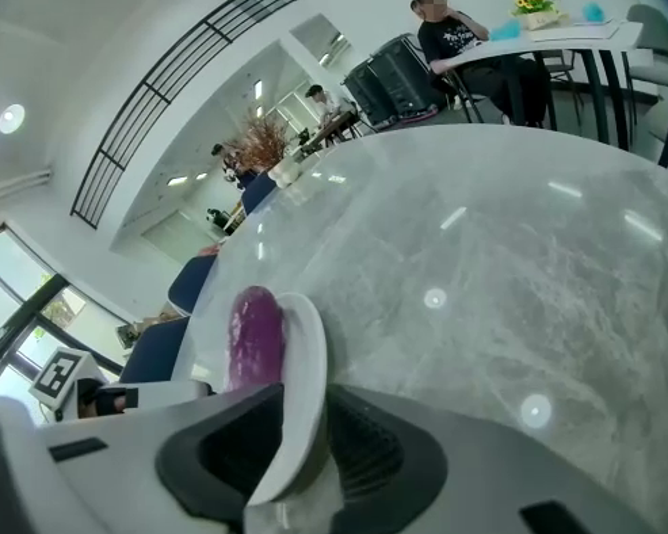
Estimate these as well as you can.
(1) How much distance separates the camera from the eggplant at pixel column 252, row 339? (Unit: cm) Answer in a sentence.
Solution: From the lens, the eggplant at pixel column 252, row 339 is about 14.2 centimetres away.
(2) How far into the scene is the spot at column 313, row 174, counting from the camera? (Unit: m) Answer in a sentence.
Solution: The estimated depth of the spot at column 313, row 174 from the camera is 0.569 metres.
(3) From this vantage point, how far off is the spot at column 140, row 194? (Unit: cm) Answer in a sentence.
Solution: In camera coordinates, the spot at column 140, row 194 has a depth of 299.5 centimetres.
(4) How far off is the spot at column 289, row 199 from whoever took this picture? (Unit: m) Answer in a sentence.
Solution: The distance from the camera to the spot at column 289, row 199 is 0.546 metres.
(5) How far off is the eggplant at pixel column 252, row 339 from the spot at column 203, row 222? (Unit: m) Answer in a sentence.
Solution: As the crow flies, the spot at column 203, row 222 to the eggplant at pixel column 252, row 339 is 6.994 metres.
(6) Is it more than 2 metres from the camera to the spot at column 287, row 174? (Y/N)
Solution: N.
